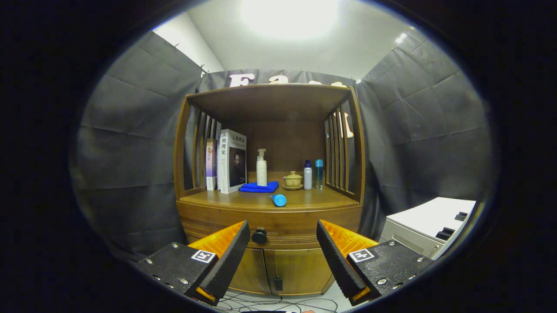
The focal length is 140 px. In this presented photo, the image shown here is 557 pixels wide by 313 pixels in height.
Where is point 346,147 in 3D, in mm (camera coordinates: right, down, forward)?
(216, -58, 444)

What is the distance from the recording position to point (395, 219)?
38.4 centimetres

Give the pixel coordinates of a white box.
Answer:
(429, 228)

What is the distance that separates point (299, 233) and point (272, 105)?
1.693 ft

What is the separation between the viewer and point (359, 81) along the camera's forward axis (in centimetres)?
135.4

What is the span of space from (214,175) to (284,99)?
17.35 inches

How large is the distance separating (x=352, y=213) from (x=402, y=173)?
2.846 ft

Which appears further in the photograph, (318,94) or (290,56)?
(290,56)

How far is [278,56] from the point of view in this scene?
173.1 centimetres

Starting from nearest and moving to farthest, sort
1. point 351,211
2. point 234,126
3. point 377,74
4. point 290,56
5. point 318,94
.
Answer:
point 351,211 → point 318,94 → point 234,126 → point 377,74 → point 290,56

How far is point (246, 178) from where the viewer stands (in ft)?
2.32

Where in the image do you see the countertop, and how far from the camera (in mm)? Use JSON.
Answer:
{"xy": [313, 199], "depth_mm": 426}

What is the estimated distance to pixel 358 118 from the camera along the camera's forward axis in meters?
0.34

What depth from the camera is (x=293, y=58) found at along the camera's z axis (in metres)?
1.71

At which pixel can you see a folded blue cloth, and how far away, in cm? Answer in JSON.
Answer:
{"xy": [256, 188], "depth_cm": 54.9}

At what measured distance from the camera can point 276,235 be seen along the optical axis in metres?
0.33

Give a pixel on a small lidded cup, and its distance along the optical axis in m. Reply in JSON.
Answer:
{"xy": [293, 180], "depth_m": 0.578}

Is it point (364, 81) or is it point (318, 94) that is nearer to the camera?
point (318, 94)

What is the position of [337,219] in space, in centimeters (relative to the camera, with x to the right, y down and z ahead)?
(14.6, 17.5, 33.2)

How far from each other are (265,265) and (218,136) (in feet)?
2.25

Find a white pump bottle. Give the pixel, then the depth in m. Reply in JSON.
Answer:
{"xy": [262, 168], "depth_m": 0.603}

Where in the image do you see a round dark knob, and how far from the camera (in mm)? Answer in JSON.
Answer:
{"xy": [259, 235], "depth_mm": 292}

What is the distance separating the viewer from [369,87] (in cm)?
108.3
